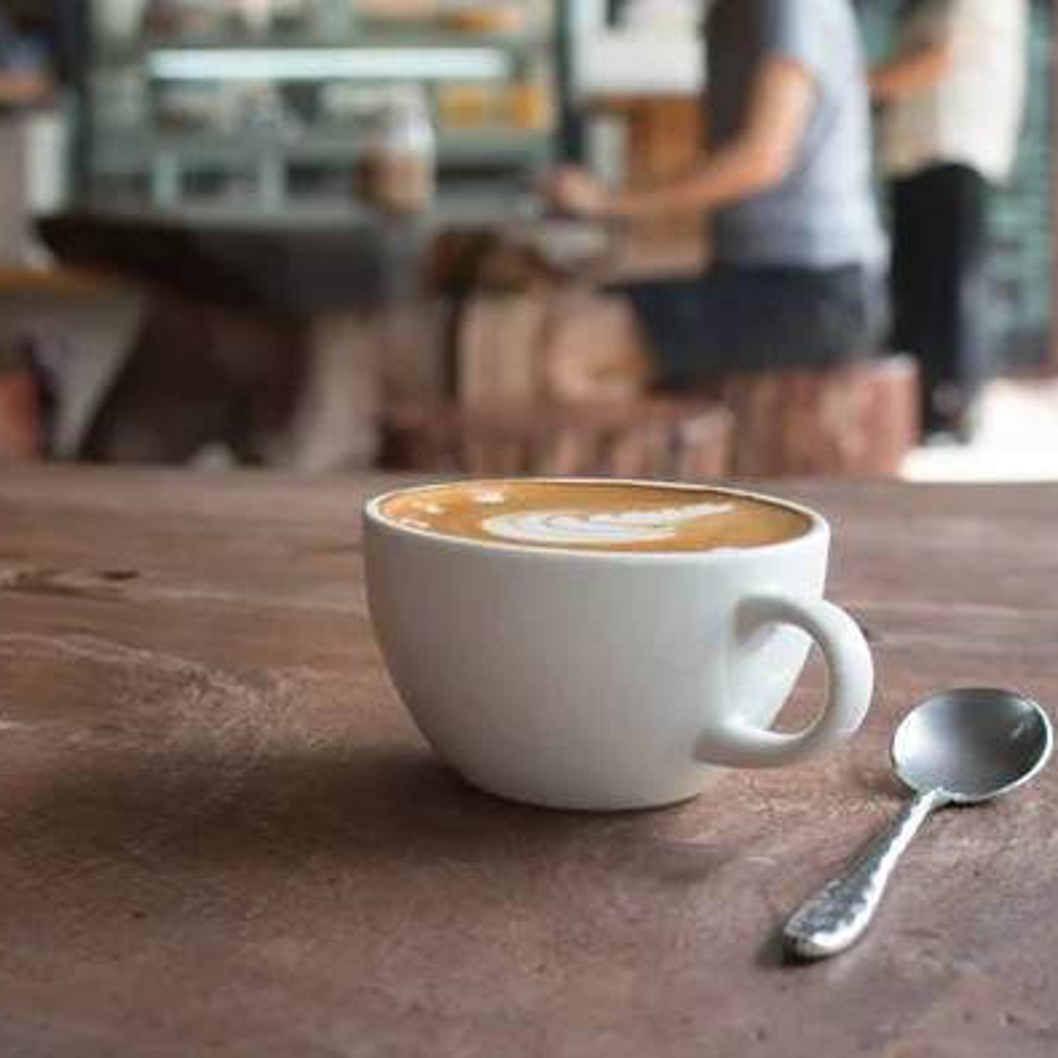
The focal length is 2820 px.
For this image, determine the depth of the cup rim at 598,553. No need to be exact.

56 centimetres

From the viewpoint of this shot, is the white coffee cup at 612,657 under 130 centimetres away? Reply YES or NO.

YES

For the log: distance between the cup rim at 598,553 and the white coffee cup at 612,657? No need to be exact.

2 centimetres

So how far away from us is the point at 673,751 in this picture? No need to be exact.

57 centimetres

Give the depth of the point at 770,595 relative to the camera. No need to be exact.

56 centimetres

Give me the range from the camera to the point at 462,713. No need to be exact.

59 centimetres

